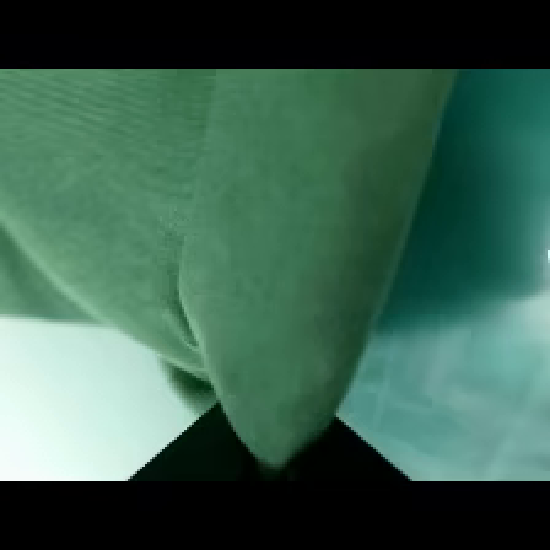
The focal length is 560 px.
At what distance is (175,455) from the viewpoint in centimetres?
11.6

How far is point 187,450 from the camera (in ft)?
0.386
